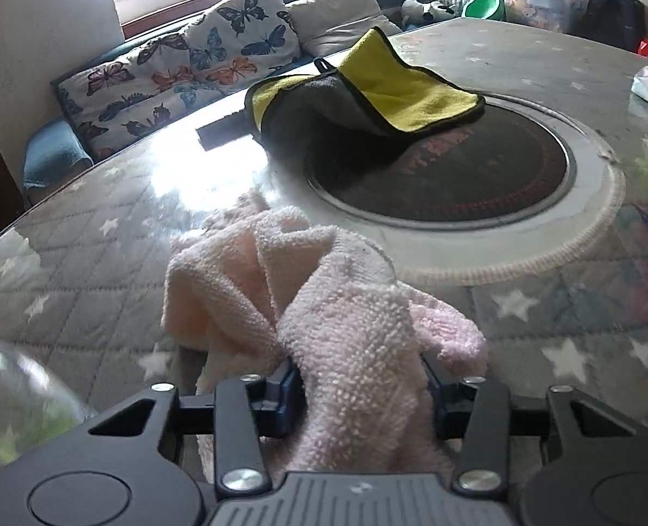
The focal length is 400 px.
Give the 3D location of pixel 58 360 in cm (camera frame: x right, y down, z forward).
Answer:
(-18.7, 6.6, 23.2)

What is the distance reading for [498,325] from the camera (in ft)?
0.629

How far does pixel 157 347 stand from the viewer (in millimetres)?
225

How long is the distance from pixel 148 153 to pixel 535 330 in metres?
0.454

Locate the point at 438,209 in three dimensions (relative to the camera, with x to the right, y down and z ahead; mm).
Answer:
(80, -38, 275)

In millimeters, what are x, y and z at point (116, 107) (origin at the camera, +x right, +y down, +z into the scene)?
(-888, -651, 1454)

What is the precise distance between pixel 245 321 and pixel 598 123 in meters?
0.403

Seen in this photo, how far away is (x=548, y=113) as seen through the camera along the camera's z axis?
0.365 metres

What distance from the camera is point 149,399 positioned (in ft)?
0.266

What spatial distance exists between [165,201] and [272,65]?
1.679 meters

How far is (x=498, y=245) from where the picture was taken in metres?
0.236

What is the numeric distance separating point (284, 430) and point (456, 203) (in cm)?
22.9

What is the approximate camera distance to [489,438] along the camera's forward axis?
0.065 meters

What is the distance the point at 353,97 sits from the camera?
1.129 ft

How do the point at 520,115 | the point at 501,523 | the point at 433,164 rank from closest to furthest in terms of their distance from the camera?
the point at 501,523 < the point at 433,164 < the point at 520,115

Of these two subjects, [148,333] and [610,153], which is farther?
[610,153]

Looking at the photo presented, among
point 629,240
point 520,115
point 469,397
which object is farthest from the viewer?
point 520,115

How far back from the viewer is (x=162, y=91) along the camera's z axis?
1.546 meters

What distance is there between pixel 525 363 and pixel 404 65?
0.422 m

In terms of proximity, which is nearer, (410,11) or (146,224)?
(146,224)

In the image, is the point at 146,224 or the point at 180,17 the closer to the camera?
the point at 146,224

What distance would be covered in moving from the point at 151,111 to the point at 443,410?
5.629 ft

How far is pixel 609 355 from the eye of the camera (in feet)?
0.531
